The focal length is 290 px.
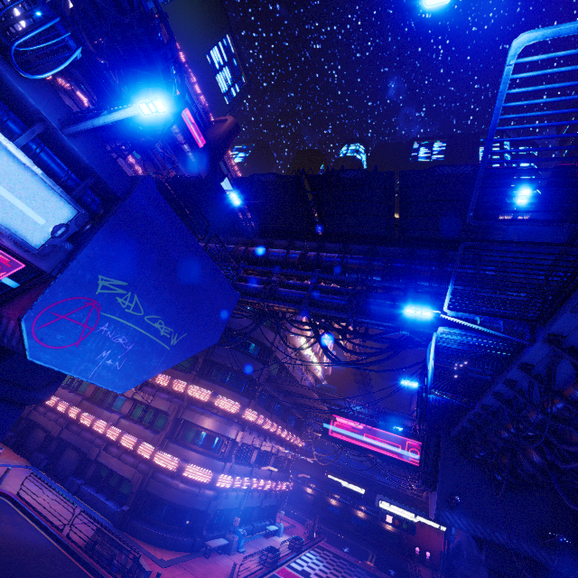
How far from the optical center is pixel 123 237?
896cm

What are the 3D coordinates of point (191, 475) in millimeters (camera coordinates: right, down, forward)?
(-6601, 12563, 19469)

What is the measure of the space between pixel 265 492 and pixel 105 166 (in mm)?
31859

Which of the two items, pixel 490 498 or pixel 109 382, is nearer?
pixel 109 382

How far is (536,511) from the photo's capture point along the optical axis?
16.5 m

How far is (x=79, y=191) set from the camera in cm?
794

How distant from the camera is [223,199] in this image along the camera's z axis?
1778 cm

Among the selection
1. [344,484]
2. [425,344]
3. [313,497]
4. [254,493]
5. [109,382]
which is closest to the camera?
[109,382]

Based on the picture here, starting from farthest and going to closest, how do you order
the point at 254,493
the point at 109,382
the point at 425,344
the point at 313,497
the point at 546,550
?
the point at 313,497
the point at 254,493
the point at 546,550
the point at 425,344
the point at 109,382

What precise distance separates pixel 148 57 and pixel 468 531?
1258 inches

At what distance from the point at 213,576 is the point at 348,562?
2251 cm

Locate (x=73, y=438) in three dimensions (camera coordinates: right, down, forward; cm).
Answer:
(-1731, 1201, 2322)

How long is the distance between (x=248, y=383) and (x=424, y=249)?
17305 millimetres

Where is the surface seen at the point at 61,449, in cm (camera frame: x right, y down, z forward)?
(-1833, 1294, 2333)

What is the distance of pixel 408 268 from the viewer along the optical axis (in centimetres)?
1466

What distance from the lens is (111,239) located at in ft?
28.3

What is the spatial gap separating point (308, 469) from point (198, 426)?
46785mm

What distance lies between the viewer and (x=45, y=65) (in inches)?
235

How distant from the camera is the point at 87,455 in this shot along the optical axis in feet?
71.7

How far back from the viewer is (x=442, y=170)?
38.1 ft

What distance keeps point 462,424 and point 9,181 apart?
20.9 meters

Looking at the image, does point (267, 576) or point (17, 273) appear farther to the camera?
point (267, 576)

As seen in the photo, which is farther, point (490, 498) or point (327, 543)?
point (327, 543)
